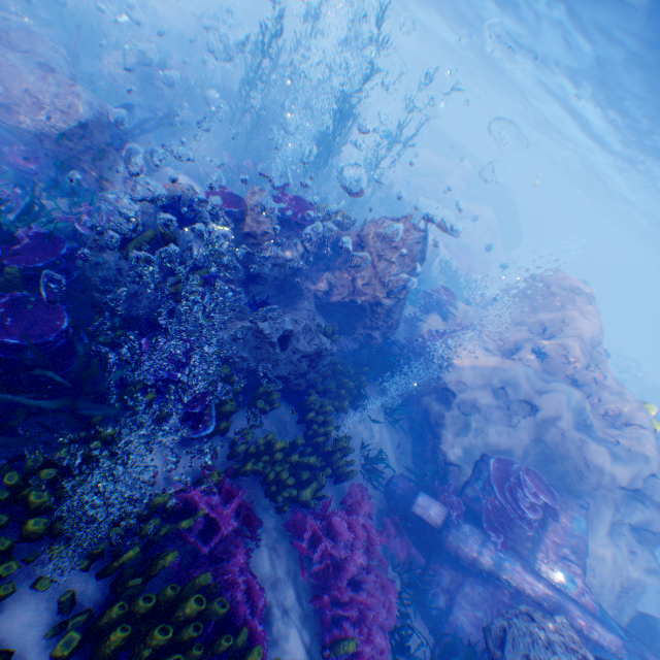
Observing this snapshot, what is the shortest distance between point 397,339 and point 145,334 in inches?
373

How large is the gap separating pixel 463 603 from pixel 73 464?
840 centimetres

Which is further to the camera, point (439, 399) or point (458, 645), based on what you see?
point (439, 399)

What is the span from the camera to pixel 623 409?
10664 millimetres

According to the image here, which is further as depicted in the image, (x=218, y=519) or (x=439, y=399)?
(x=439, y=399)

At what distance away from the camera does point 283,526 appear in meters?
5.51

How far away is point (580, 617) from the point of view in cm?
670

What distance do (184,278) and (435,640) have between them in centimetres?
861

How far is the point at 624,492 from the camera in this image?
923cm

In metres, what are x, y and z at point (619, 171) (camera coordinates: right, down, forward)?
(25.35, -13.87, 28.92)

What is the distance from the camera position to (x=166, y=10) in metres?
23.8

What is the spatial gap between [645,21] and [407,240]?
41.4 ft

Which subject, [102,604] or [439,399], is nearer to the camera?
[102,604]

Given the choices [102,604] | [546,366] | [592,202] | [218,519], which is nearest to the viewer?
[102,604]

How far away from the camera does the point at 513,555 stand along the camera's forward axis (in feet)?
25.1

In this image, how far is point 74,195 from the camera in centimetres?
850

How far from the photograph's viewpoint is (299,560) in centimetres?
541

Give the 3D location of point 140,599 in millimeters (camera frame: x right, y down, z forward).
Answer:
(-1762, 2511, 3072)

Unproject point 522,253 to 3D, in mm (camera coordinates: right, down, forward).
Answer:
(38611, -15424, 66250)

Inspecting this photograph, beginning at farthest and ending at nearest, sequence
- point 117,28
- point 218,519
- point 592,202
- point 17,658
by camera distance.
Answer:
point 592,202, point 117,28, point 218,519, point 17,658

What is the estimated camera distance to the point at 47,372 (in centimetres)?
376

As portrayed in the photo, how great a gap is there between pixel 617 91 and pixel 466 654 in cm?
2481

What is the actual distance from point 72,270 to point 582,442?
1271 centimetres
